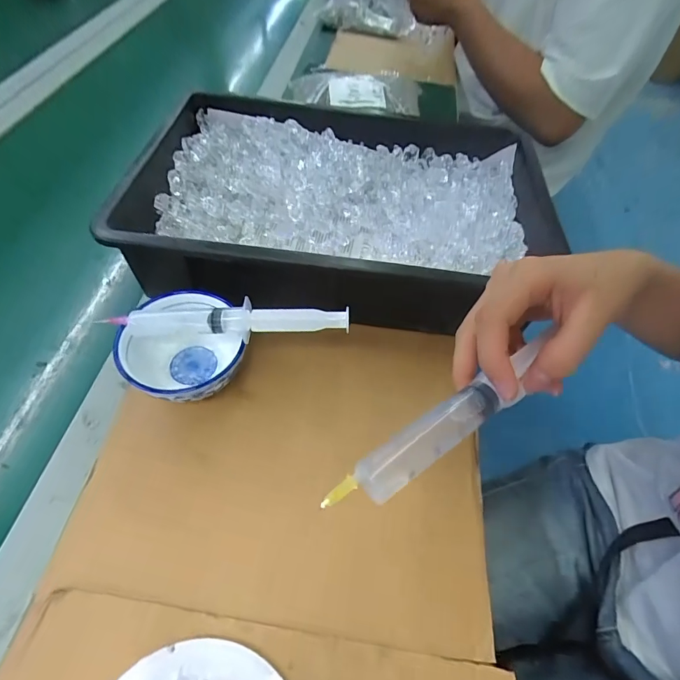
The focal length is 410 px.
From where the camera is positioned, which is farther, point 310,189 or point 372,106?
point 372,106

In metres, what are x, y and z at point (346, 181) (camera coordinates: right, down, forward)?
(0.008, -0.195, 0.503)

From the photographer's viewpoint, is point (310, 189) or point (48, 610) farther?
point (310, 189)

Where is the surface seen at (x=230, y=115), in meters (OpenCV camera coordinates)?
(-0.138, -0.283, 0.513)

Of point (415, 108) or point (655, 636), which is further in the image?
point (415, 108)

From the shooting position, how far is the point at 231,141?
499mm

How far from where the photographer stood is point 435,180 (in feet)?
1.63

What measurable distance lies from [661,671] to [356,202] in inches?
21.57

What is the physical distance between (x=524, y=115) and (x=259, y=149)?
476mm

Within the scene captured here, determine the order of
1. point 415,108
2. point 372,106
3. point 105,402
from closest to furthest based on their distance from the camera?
point 105,402 < point 372,106 < point 415,108

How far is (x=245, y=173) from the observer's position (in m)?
0.48

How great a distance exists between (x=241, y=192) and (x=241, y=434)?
28.6cm

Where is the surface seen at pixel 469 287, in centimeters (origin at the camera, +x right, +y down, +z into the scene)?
(10.9, -4.4, 34.3)

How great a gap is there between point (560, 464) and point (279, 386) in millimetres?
322

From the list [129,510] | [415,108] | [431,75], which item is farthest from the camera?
[431,75]

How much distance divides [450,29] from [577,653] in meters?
0.95

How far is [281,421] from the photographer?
14.42 inches

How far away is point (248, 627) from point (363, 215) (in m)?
0.43

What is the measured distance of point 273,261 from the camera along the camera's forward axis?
0.34m

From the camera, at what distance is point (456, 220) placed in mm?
466

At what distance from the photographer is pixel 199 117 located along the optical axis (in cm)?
50.6

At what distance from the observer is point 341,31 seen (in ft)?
3.42

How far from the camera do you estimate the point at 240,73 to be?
1230 mm
